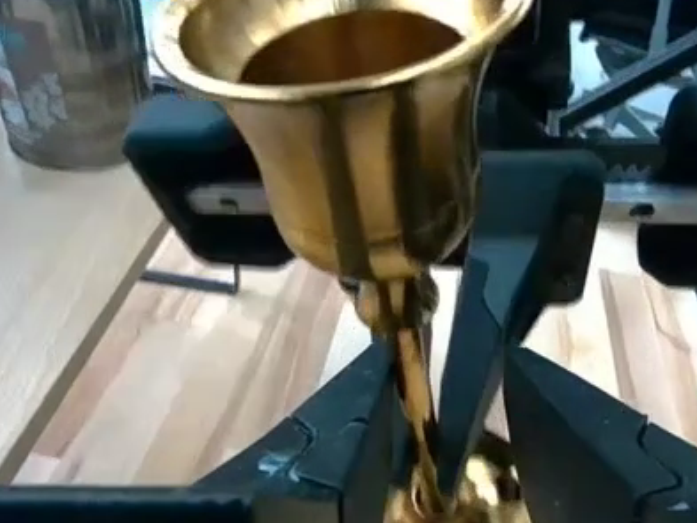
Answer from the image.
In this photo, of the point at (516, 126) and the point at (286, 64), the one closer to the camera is the point at (286, 64).
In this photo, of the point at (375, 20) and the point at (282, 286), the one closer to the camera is the point at (375, 20).
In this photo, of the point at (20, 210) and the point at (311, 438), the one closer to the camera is the point at (311, 438).
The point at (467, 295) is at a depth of 14 cm.
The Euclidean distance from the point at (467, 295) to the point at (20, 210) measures 26 cm.
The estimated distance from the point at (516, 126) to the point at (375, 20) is 8 cm.
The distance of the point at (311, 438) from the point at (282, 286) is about 42 cm.
